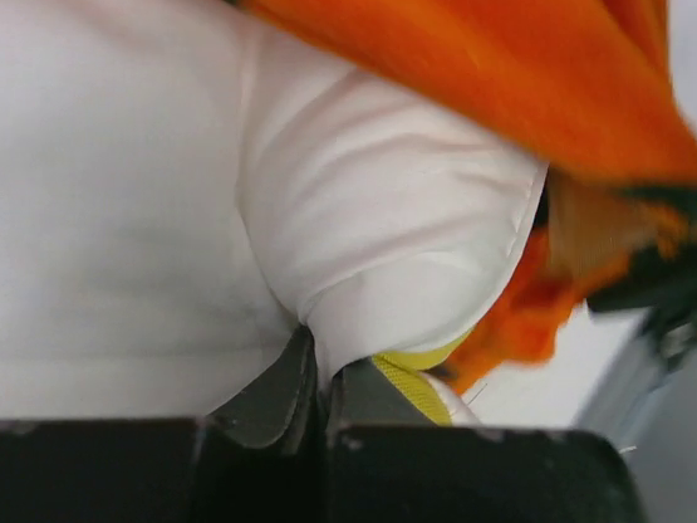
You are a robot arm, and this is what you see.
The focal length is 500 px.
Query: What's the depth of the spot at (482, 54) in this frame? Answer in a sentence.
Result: The spot at (482, 54) appears at a camera distance of 12.3 centimetres.
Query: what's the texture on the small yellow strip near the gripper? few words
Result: woven, mesh-like texture
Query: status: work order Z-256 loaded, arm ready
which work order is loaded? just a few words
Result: work order Z-256
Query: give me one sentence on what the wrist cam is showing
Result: Dark gripper fingers are pinching a bunched white cloth item, with orange fabric and a bit of yellow material next to it.
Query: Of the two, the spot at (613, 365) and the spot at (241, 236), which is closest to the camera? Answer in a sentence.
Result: Depth-wise, of the spot at (613, 365) and the spot at (241, 236), the nearer is the spot at (241, 236).
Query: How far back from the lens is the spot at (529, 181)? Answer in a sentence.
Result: The z-distance from the camera to the spot at (529, 181) is 14.8 centimetres.
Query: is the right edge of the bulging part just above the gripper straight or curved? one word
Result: Curved
